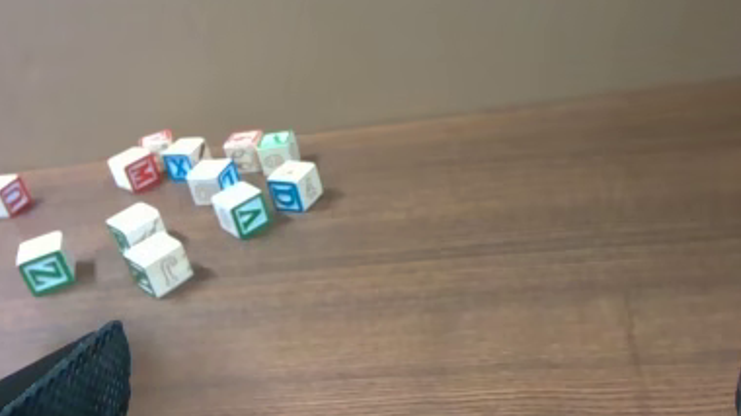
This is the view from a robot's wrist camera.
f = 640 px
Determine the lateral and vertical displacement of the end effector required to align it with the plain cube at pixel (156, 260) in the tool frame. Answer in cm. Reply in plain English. In the gripper's frame, pointing the fingers straight at the plain cube at pixel (156, 260) calls for a shift of 19.3 centimetres to the left and 18.9 centimetres down.
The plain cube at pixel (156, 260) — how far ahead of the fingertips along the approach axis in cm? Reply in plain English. Approx. 28.4 centimetres.
